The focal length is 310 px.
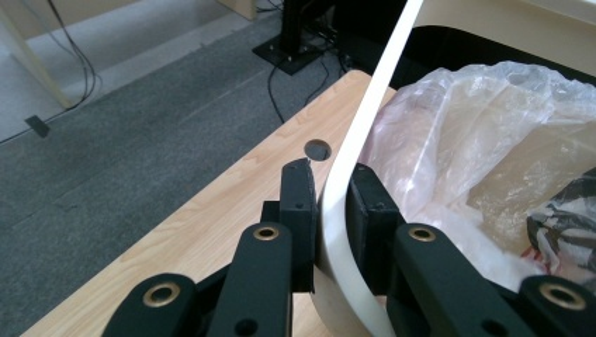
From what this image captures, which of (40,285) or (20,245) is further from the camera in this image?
(20,245)

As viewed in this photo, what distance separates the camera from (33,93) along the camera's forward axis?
56.68 inches

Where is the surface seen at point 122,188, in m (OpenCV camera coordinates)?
(-0.692, 0.080, 1.200)

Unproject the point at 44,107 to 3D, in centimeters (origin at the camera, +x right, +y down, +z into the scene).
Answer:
(-117.1, -28.3, 139.5)

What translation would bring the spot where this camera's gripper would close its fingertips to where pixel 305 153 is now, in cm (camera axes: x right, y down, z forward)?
(0.4, -3.4, 43.3)

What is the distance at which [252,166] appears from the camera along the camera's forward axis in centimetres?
52.1

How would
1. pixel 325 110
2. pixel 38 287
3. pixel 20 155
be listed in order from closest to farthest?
pixel 325 110
pixel 38 287
pixel 20 155

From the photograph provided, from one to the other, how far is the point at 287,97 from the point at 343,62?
437 millimetres

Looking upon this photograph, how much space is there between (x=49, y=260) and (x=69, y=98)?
80.0 cm

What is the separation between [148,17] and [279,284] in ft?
7.342

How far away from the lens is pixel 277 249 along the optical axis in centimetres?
6.6

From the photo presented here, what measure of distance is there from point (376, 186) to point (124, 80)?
1768 mm

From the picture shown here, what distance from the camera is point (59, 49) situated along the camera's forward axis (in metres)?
1.622

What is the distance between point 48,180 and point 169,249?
1.106m

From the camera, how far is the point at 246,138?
55.03 inches

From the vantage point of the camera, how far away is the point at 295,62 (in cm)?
171.7

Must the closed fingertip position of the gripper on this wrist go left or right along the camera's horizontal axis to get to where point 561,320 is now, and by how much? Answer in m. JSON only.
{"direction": "right", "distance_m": 0.034}

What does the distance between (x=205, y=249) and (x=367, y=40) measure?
1.480m

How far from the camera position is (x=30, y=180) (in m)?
1.182

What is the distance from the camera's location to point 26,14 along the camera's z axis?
110.7 centimetres

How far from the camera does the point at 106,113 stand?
1.410m

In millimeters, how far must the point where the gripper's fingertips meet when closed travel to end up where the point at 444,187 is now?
159

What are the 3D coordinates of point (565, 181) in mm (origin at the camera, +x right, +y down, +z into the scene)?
(203, 10, 229)

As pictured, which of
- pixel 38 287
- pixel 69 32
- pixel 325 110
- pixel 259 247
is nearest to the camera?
pixel 259 247

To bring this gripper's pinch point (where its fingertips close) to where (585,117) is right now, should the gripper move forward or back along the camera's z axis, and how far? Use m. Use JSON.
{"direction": "forward", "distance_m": 0.100}

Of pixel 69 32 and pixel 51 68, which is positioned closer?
pixel 51 68
